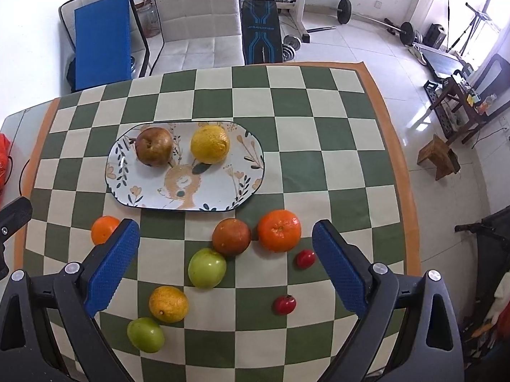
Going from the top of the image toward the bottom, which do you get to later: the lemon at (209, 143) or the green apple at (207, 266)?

The green apple.

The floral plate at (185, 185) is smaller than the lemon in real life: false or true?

False.

